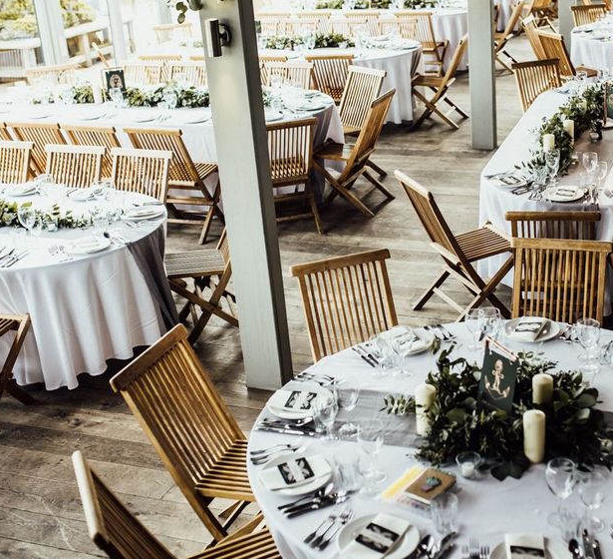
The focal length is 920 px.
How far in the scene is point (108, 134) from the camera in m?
7.81

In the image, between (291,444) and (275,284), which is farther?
(275,284)

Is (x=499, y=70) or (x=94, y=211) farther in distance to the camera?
(x=499, y=70)

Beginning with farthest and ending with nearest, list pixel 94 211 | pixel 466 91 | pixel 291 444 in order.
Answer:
pixel 466 91 > pixel 94 211 > pixel 291 444

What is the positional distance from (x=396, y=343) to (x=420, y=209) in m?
2.07

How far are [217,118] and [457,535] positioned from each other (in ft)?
9.40

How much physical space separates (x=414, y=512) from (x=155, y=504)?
1.91 m

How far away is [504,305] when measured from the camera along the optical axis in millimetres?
6017

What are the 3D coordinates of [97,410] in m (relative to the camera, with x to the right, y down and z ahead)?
(-1.21, 0.76, 5.36)

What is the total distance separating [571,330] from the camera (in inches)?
152

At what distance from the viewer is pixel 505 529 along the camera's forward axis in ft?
9.23

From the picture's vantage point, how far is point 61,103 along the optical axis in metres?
8.94

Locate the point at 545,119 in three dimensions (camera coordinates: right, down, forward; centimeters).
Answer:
(178, -119, 681)

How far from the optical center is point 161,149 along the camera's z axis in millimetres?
7603

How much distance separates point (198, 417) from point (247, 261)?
1.49 meters

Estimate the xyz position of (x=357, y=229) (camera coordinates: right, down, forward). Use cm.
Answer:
(42, -42, 763)

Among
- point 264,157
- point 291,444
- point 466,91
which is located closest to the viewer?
point 291,444

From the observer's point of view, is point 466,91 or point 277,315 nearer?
point 277,315

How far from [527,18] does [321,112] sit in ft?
12.7

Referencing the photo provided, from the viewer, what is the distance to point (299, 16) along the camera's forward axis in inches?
507

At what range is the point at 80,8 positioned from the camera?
12.4 meters

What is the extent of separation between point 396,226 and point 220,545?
461 centimetres

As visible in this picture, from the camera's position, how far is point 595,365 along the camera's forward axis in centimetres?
356
